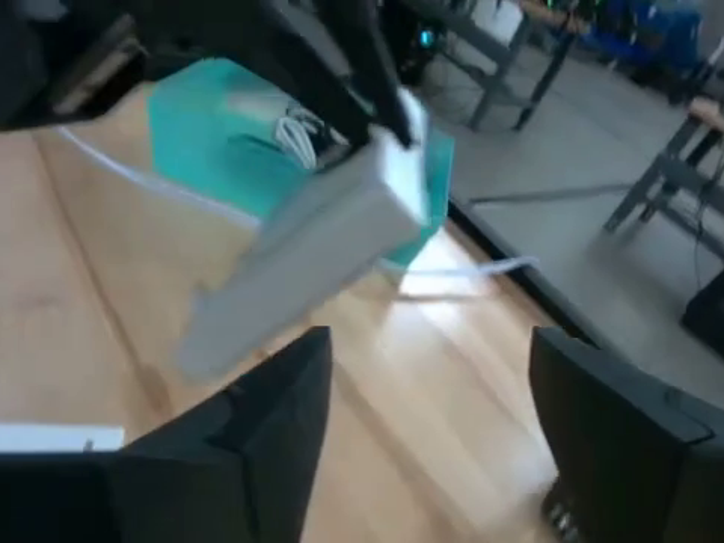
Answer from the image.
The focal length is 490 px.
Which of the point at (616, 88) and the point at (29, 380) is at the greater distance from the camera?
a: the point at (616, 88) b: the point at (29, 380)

a

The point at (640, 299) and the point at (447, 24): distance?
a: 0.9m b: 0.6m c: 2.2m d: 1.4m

c

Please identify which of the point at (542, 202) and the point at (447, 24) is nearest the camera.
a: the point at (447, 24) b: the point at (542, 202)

b

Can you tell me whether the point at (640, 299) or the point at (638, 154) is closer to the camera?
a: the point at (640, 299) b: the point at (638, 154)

a

